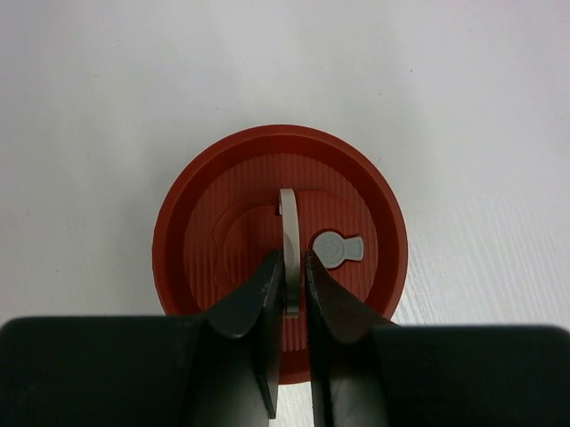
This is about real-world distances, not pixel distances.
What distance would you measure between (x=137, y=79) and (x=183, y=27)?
0.045m

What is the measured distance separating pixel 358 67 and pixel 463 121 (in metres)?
0.084

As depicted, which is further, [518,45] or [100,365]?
[518,45]

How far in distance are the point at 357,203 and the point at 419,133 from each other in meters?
0.107

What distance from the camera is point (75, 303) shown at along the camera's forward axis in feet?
0.645

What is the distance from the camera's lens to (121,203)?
206 millimetres

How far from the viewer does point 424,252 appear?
0.754ft

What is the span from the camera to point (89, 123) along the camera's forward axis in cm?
20.7

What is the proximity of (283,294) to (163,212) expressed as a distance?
0.206ft

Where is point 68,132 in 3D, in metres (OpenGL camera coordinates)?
(-0.132, 0.049, -0.205)

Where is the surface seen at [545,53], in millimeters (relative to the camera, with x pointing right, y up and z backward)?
(193, 121, -259)

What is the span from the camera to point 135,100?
21.2 centimetres

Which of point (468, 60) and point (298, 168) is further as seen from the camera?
point (468, 60)

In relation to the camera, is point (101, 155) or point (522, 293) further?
point (522, 293)

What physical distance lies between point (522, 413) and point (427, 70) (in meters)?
0.257

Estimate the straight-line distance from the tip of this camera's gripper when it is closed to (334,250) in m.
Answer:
0.019

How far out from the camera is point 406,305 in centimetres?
22.4

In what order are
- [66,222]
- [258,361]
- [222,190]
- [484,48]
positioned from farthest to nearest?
[484,48]
[66,222]
[222,190]
[258,361]

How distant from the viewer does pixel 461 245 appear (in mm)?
234

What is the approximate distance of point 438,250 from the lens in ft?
0.759

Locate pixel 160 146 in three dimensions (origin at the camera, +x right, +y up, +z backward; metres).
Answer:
(-0.079, 0.041, -0.212)

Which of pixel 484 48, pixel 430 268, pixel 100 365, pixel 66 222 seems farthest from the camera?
pixel 484 48

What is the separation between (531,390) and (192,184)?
0.138m

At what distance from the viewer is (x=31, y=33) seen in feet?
0.681

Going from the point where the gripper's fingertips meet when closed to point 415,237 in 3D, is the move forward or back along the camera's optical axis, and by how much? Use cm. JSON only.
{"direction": "forward", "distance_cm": 8.1}

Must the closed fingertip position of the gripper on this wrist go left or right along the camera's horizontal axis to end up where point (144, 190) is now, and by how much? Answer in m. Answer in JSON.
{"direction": "left", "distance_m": 0.088}

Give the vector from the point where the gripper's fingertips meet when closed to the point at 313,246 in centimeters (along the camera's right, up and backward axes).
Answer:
(0.9, 0.5, -0.1)
